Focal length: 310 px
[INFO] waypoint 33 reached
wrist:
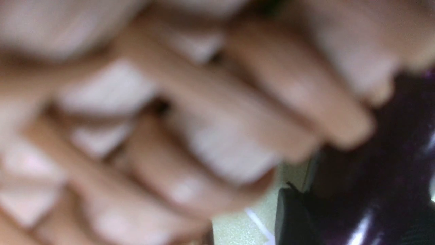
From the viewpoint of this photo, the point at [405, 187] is 10 cm away.
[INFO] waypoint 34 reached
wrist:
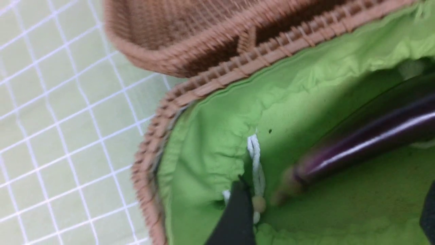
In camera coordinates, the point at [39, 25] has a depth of 36 cm.
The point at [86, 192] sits 33 cm from the camera.
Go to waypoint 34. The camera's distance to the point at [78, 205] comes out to 33 cm.
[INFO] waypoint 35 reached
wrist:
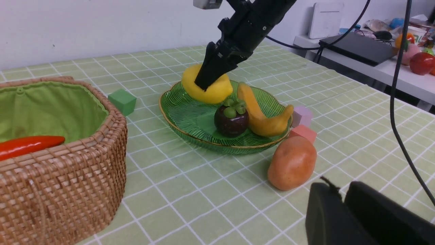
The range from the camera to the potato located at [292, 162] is 42 cm.
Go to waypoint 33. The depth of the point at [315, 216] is 10 cm.
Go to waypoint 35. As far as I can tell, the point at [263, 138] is 55 cm from the camera.
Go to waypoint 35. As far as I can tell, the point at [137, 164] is 44 cm from the camera.
